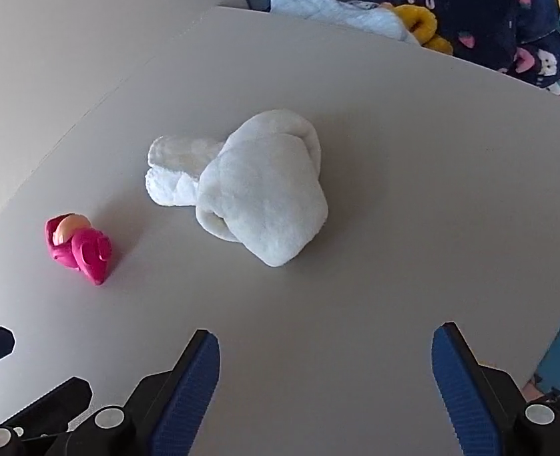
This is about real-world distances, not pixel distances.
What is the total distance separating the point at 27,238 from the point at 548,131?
0.45 meters

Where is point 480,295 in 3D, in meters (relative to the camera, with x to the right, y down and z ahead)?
(0.097, 0.033, 0.181)

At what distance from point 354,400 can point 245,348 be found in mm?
66

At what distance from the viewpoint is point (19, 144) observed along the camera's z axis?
1.330ft

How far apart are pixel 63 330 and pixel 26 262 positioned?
0.364ft

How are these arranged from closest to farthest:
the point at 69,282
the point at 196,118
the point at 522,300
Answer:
the point at 522,300, the point at 69,282, the point at 196,118

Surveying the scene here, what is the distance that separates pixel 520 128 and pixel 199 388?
0.769 ft

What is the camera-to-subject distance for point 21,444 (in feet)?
0.23

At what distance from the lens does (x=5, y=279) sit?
0.34 meters

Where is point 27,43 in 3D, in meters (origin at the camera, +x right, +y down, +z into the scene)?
(-0.284, -0.199, 0.354)

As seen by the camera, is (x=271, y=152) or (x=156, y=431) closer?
(x=156, y=431)

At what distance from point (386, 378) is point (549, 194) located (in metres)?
0.14

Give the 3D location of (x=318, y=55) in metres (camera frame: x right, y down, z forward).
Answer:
(0.030, -0.150, 0.333)

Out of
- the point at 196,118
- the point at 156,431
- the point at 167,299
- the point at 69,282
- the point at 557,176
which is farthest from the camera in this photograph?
the point at 196,118

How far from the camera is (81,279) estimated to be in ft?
0.96

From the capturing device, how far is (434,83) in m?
0.27

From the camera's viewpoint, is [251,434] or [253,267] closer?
[251,434]

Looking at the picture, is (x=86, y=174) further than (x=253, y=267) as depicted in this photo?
Yes

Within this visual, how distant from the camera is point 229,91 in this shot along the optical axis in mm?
348

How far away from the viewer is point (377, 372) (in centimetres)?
18.2

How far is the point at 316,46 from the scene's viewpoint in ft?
1.12

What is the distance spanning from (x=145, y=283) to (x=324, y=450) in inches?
6.23

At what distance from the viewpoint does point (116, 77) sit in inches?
17.72
